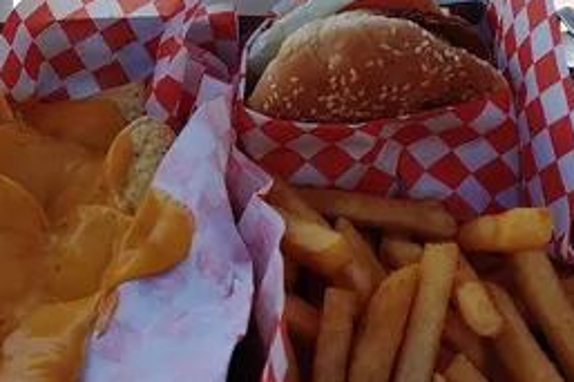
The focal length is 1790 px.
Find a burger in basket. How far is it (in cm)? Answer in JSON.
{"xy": [367, 56], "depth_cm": 61.9}
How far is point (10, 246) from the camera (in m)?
0.566
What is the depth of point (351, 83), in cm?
61.9
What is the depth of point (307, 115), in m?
0.623
